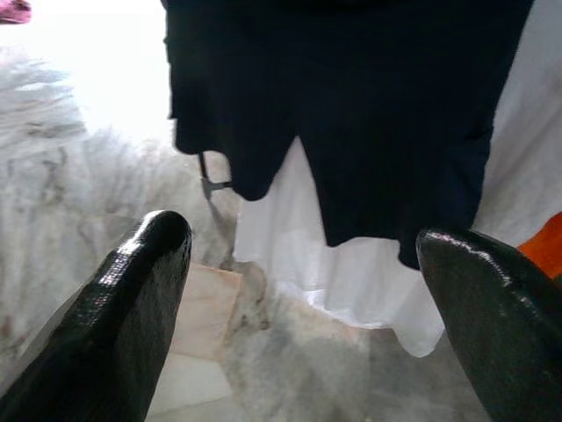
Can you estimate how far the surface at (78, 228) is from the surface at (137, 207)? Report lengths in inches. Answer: approximately 5.9 inches
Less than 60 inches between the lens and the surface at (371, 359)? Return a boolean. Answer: true
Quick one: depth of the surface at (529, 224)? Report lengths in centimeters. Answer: approximately 41.2 centimeters
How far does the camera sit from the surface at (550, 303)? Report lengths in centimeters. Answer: approximately 6.1 centimeters
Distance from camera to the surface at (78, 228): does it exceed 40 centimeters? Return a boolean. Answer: true
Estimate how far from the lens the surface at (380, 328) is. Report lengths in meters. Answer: approximately 0.768 meters
